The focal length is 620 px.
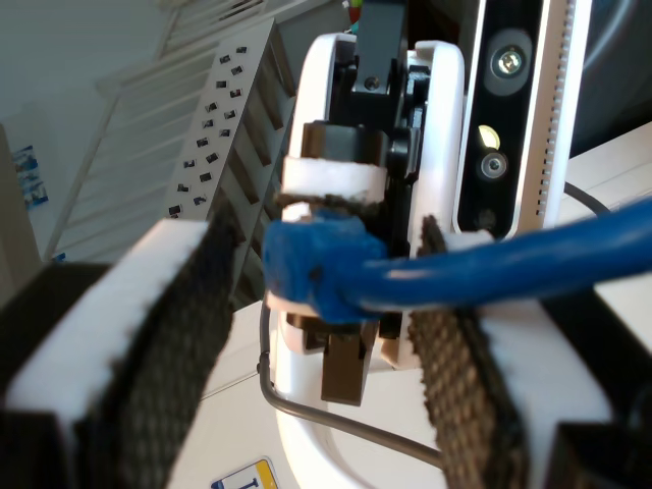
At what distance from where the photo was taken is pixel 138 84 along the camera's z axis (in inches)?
186.50

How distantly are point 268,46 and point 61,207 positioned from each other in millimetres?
1879

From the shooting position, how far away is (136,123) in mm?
4607

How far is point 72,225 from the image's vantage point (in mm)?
4348

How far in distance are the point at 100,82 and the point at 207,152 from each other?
122.9 cm

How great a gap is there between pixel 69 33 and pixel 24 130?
0.823 metres

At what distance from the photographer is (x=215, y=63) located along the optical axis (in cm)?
458.7

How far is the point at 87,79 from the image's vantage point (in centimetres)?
484.8

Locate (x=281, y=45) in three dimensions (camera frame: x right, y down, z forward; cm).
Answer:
(-38.4, -146.2, 462.1)

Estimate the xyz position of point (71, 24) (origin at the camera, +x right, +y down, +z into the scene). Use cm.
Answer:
(-197.5, -164.3, 472.1)

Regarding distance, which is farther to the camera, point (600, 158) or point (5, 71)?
point (5, 71)

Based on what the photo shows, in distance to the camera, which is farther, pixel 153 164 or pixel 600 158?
pixel 153 164

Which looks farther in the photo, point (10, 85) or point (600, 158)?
point (10, 85)

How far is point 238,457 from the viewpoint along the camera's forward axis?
5.101ft

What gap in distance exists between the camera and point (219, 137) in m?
4.323

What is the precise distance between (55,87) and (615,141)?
172.40 inches

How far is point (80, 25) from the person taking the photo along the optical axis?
4.740 m

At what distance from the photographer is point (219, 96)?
4461 mm

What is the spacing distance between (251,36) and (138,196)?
1.448m

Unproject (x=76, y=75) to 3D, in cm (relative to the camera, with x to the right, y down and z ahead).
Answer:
(-198.7, -129.1, 484.6)

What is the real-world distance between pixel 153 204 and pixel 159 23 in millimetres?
1542
